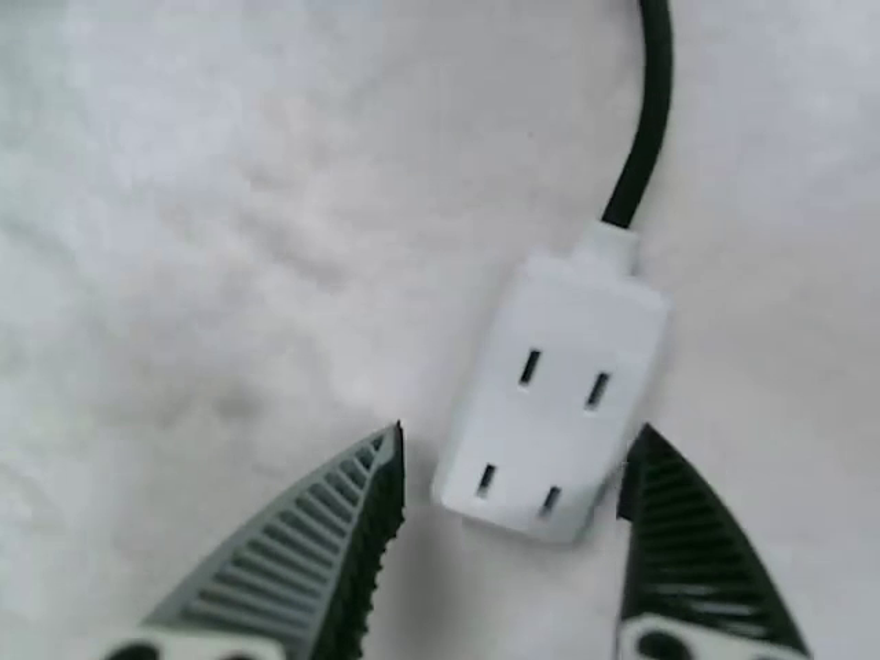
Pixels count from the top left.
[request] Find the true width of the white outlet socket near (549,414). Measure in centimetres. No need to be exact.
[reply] 3
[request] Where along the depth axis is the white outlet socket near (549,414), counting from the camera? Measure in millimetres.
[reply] 124
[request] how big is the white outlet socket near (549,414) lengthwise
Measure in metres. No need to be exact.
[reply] 0.07
